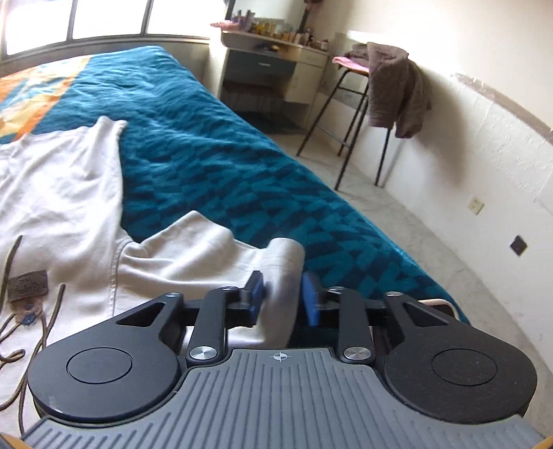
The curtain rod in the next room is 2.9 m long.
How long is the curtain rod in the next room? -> The curtain rod in the next room is 2.9 m long.
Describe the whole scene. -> This is a bedroom seen from behind a black and grey gripper, with a pale garment spread out on a bed with a teal patterned cover. Beyond the bed are a desk with drawers and a tall stool with a brown garment hung on it. Bright light comes in through windows at the back left.
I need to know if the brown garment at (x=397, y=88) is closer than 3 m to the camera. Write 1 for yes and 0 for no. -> 1
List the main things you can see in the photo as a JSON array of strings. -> ["bed with patterned cover", "pale garment", "stool", "brown garment", "desk with drawers", "window", "wall", "floor", "black and grey gripper"]
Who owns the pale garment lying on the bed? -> I can't tell from the photo who owns it.
